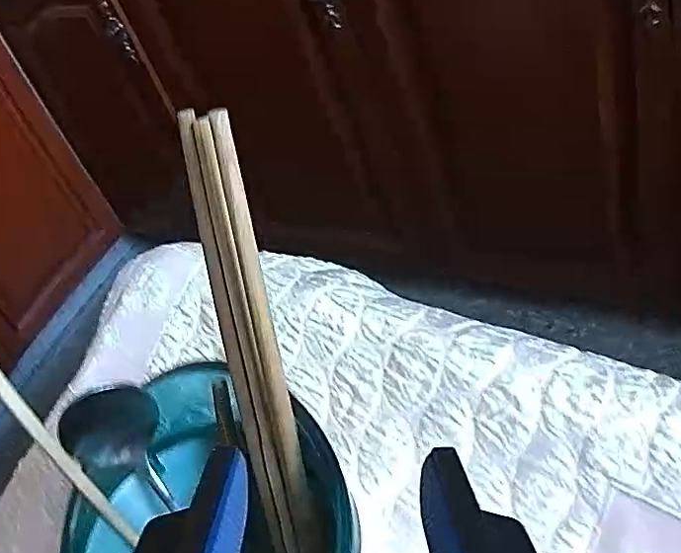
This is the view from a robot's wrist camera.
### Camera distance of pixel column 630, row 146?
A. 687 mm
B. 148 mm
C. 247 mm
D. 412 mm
A.

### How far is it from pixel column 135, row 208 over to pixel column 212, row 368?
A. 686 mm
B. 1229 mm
B.

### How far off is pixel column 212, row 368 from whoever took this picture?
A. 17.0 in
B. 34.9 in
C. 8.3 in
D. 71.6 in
C.

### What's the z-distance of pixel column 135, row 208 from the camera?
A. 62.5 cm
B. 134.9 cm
B.

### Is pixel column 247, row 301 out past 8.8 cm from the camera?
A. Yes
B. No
A.

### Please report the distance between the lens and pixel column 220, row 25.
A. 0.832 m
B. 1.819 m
A.

